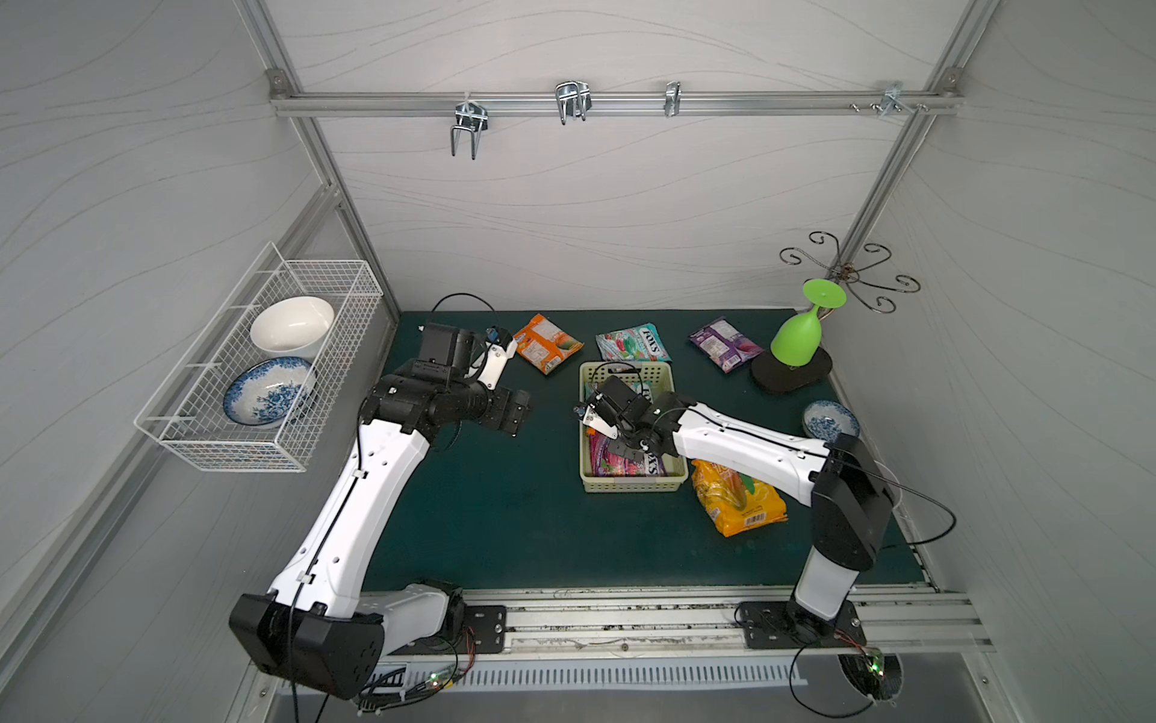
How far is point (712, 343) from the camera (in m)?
1.15
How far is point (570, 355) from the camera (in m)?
1.14
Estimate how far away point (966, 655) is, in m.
0.73
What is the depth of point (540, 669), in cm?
71.4
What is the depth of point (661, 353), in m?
1.14
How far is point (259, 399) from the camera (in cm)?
65.5
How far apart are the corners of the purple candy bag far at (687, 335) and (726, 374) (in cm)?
14.3
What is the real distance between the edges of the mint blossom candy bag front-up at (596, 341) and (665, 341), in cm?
18.2
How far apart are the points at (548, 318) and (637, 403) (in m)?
0.56
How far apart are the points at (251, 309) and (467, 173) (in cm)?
49.8
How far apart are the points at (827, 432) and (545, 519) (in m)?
0.65
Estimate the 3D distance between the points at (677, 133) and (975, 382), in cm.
71.7
